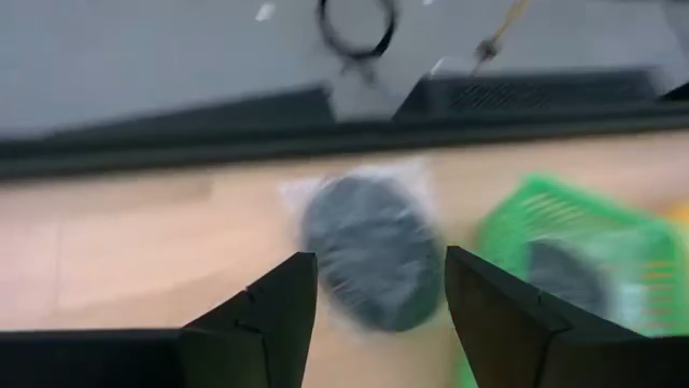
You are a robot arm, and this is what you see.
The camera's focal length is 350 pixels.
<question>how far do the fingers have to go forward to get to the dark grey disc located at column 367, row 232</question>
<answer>10.5 centimetres</answer>
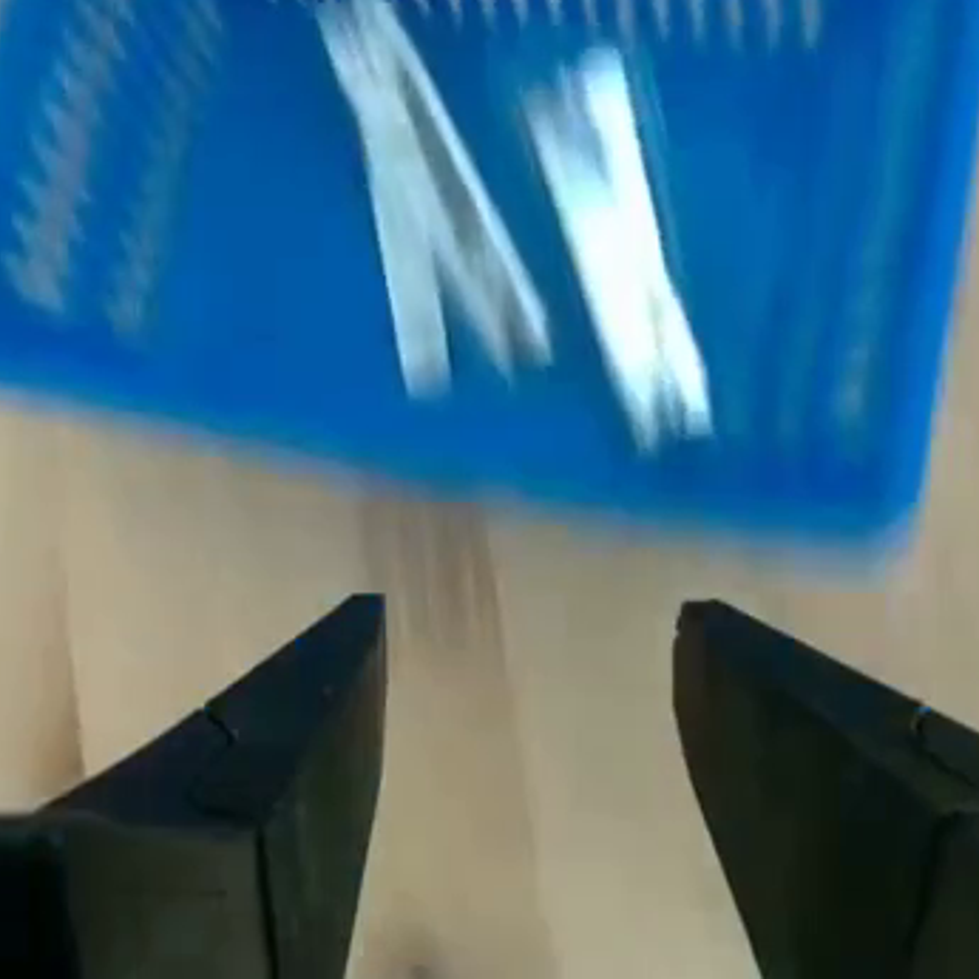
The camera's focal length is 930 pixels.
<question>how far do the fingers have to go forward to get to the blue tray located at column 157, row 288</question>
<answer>10.2 centimetres</answer>
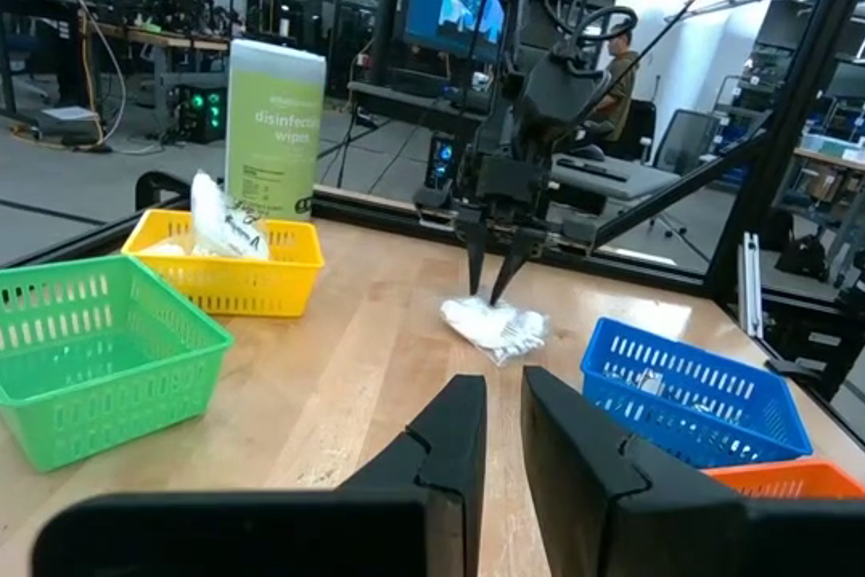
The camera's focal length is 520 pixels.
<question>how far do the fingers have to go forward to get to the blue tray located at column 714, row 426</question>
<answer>20.0 centimetres</answer>
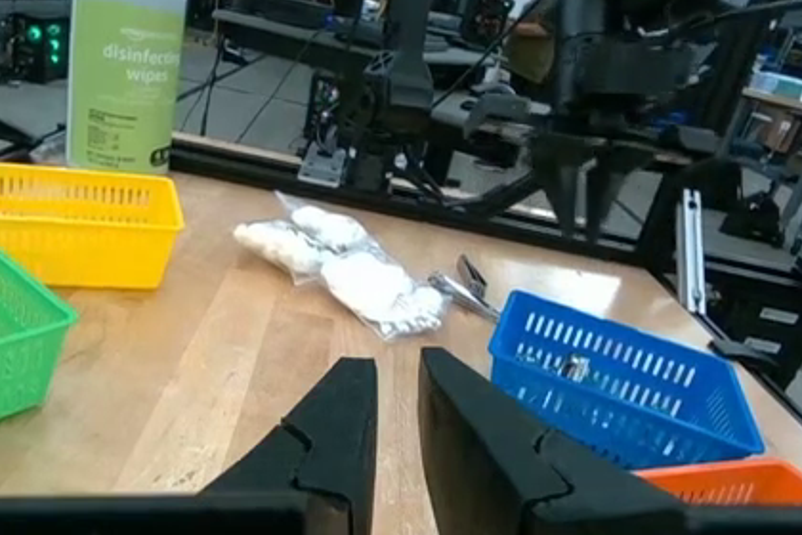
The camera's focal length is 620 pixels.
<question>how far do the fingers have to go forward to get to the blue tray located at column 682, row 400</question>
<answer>27.5 centimetres</answer>
